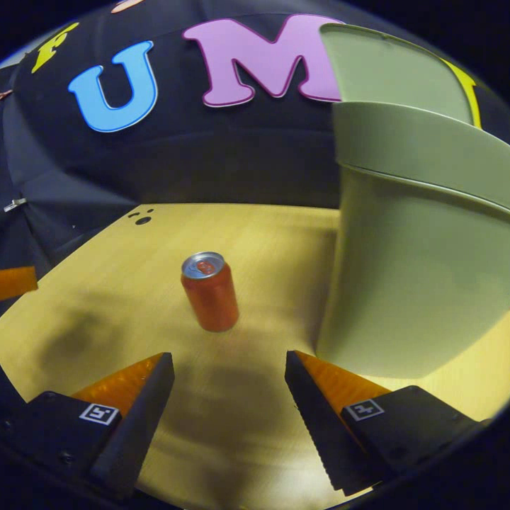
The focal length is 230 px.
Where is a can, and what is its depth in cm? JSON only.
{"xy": [207, 284], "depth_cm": 24.4}
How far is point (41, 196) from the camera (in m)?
0.634
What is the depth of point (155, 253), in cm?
51.5
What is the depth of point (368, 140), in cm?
7.6
